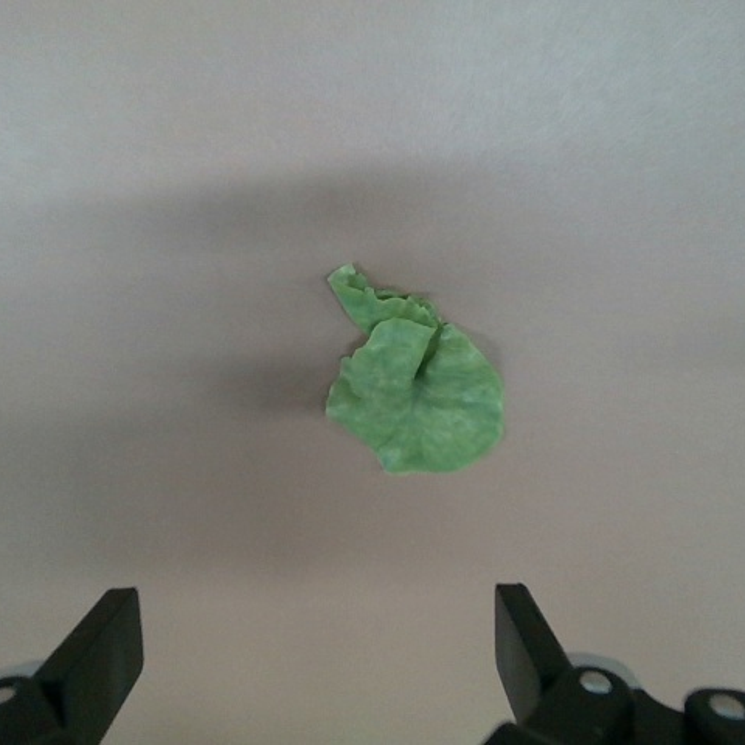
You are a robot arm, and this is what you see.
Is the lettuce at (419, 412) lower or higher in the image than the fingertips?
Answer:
higher
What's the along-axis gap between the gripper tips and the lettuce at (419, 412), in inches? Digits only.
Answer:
8.4
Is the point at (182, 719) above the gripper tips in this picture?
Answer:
no
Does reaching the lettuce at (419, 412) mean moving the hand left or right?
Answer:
right
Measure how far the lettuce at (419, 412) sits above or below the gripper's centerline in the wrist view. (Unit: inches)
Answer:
0.5 up
